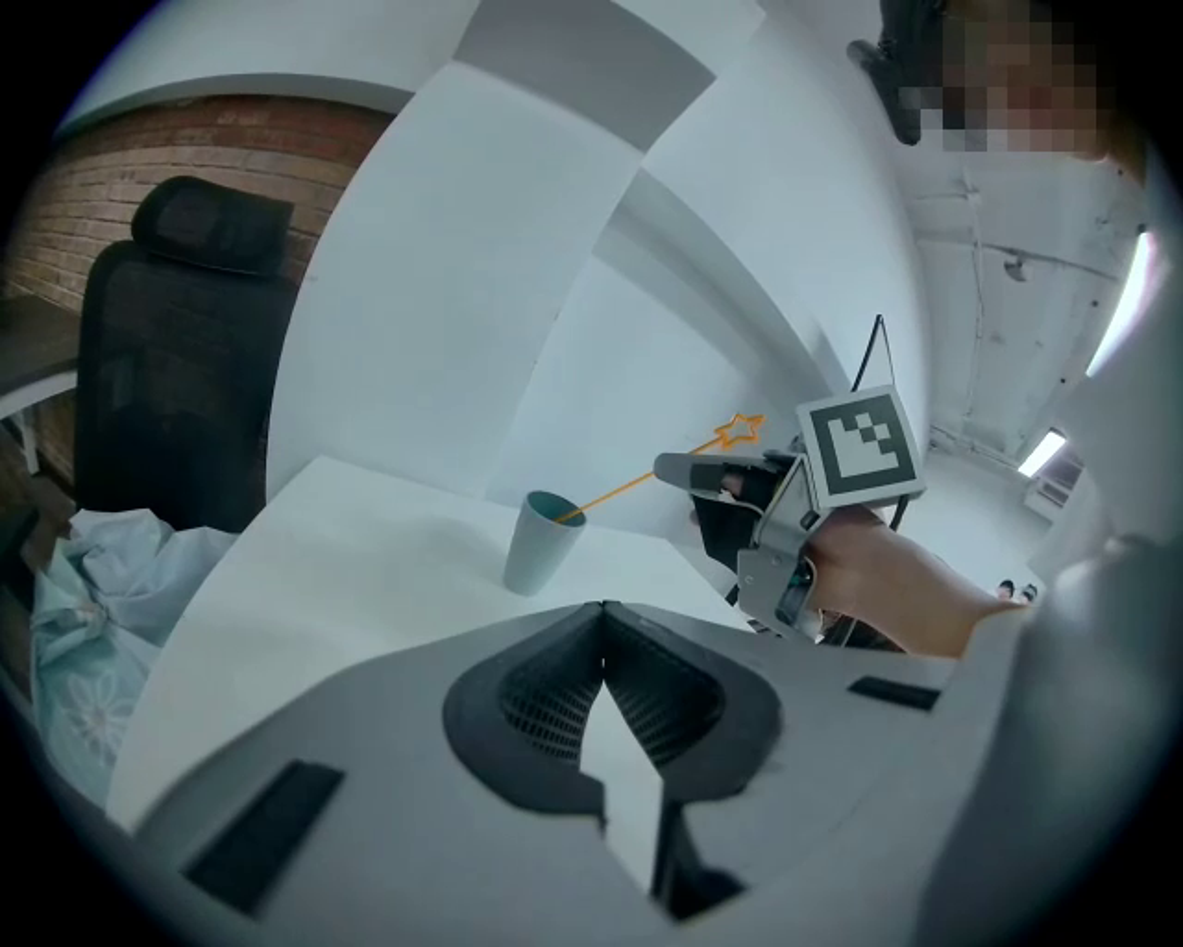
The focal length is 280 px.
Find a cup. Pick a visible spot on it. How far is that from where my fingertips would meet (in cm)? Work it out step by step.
Where the fingertips would meet: pixel (613, 598), depth ~ 11.0 cm
Cup: pixel (540, 544), depth ~ 29.6 cm
Ahead = object depth - fingertip depth = 29.6 - 11.0 = 18.6 cm
Right of the fingertips ~ -6.7 cm
Down from the fingertips ~ 2.8 cm
Total distance = sqrt(ahead**2 + right**2 + down**2) = sqrt(18.6**2 + (-6.7)**2 + 2.8**2) = 20.0 cm
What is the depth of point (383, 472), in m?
0.405
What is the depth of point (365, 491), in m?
0.339
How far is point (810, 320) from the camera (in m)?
0.674
